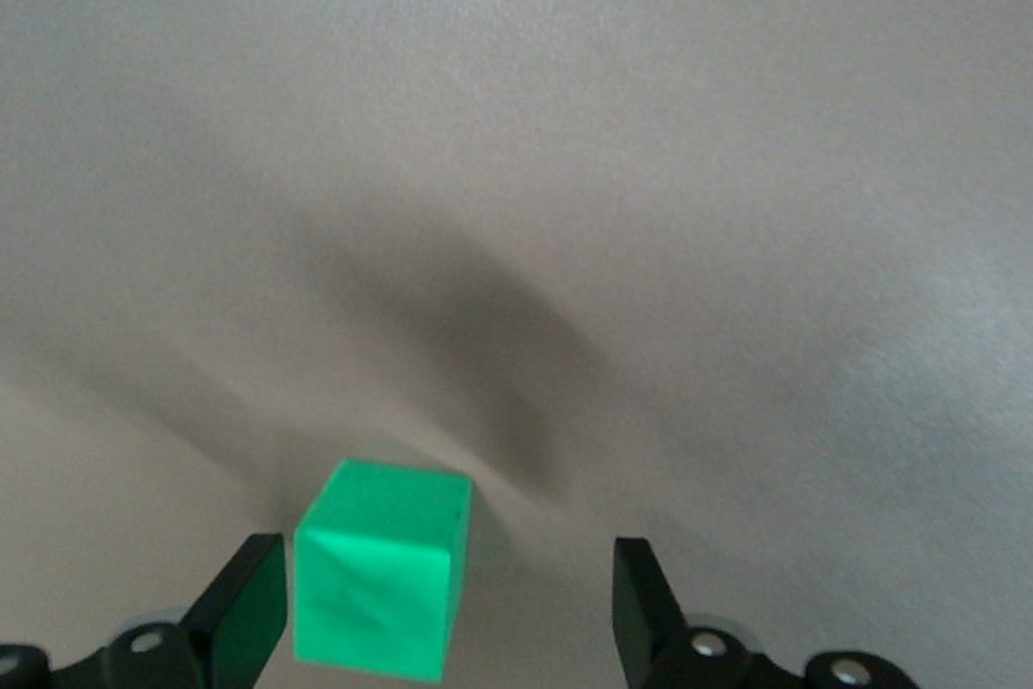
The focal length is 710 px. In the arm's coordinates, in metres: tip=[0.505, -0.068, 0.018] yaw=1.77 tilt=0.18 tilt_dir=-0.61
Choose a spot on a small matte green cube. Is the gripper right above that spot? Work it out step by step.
Small matte green cube: at (384, 569)
Where the gripper would land: (448, 594)
Error right in the image ~ -0.009 m
Error up in the image ~ 0.018 m
Image right, in the arm's axes = (cos(yaw), sin(yaw)) = (cos(1.77), sin(1.77)) = (-0.198, 0.980)
Image up, in the arm's axes = (-sin(yaw), cos(yaw)) = (-0.980, -0.198)
Move = error right * image right + error up * image up = -0.009 * (-0.198, 0.980) + 0.018 * (-0.980, -0.198) = (-0.016, -0.012) m
Goal = tip + move = (0.505, -0.068) + (-0.016, -0.012) = (0.489, -0.080) m
Length of the move = sqrt((-0.016)**2 + (-0.012)**2) = 0.02000 m
Lined up (within 0.02 m)? 0.02000 >= 0.02, so no
